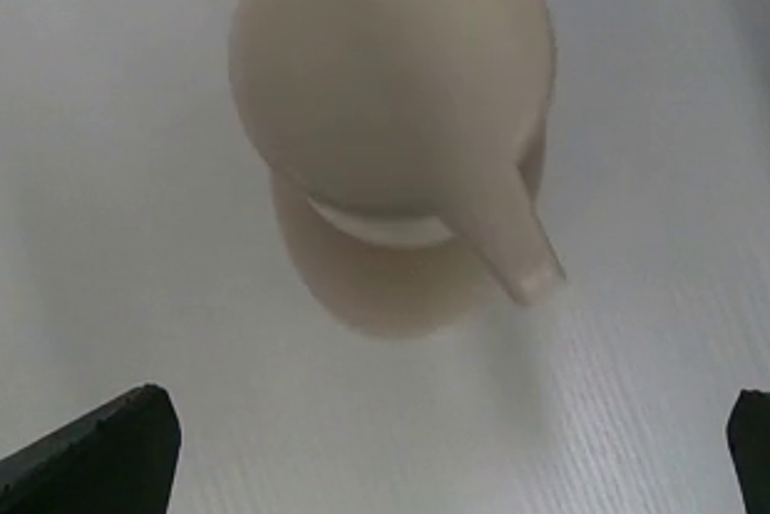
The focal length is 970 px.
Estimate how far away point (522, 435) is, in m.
0.323
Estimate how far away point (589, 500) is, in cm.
32.3
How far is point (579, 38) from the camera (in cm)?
32.7
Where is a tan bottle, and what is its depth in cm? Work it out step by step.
Position in the image: (393, 43)
Endpoints: (239, 109), (549, 96)
Apparent span = √((549 - 239)² + (109 - 96)²) = 310 px
Real span ≈ 4.6 cm
Distance from the camera = focal length × real span / apparent span = 970 × 4.6 / 310 = 14.4 cm
